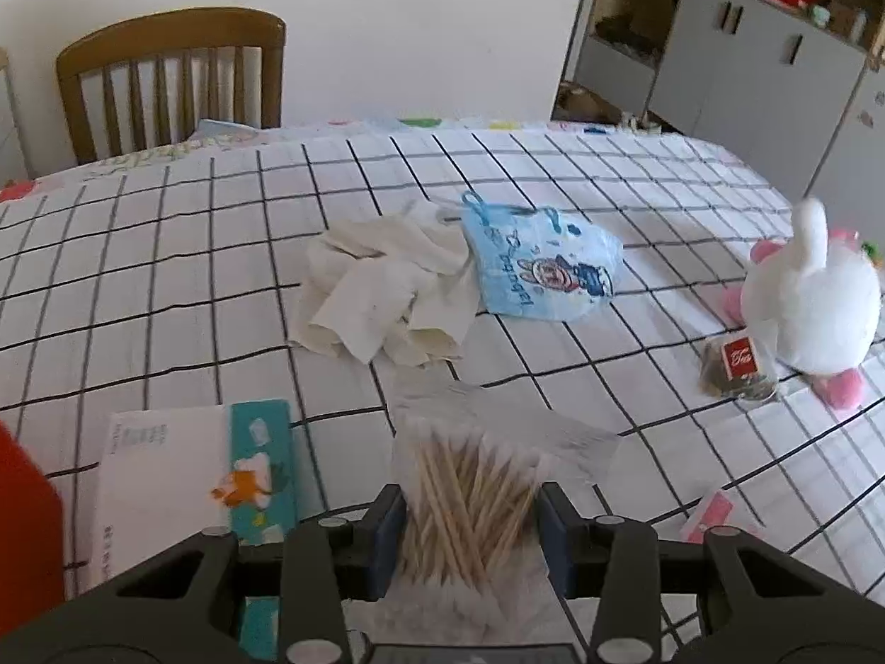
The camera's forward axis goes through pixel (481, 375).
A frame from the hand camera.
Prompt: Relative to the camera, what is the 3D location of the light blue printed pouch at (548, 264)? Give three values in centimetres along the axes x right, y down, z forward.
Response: (4.7, -6.5, 32.0)

